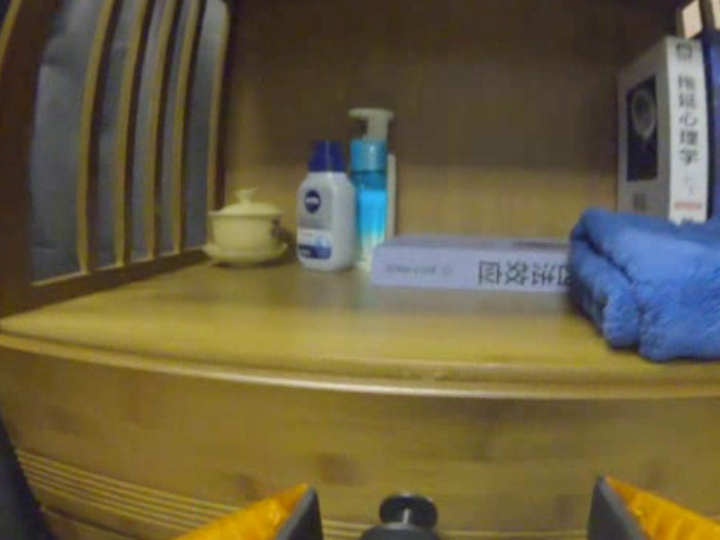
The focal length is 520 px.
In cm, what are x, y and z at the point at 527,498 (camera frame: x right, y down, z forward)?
(7.4, 12.2, 21.0)

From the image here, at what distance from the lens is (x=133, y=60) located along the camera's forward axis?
0.391 meters

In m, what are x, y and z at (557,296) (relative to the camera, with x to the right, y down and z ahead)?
(0.143, 0.022, 0.356)

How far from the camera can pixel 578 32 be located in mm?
496

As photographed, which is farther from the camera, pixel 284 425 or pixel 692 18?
pixel 692 18

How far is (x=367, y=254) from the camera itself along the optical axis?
19.90 inches

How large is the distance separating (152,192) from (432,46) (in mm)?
348

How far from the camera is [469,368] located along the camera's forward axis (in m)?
0.222

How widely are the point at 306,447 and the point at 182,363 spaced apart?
0.260 feet

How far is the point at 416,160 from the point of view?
0.557 metres

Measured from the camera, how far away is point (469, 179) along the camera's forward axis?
54.8 cm

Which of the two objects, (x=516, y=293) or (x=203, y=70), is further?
(x=203, y=70)

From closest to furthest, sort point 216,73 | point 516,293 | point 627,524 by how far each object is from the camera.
point 627,524 → point 516,293 → point 216,73

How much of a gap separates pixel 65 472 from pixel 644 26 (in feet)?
2.384

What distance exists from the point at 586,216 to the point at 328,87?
1.182 ft

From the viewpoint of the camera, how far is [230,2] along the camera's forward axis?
545 mm

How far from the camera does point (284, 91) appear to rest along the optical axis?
22.69 inches

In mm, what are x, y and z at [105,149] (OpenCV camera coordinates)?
(-219, -116, 388)

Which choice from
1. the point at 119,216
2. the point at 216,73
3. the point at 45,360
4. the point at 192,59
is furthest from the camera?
the point at 216,73

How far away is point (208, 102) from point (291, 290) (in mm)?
313

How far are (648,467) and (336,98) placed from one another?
0.521 meters

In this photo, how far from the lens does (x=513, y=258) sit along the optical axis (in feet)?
1.265

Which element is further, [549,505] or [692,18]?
[692,18]
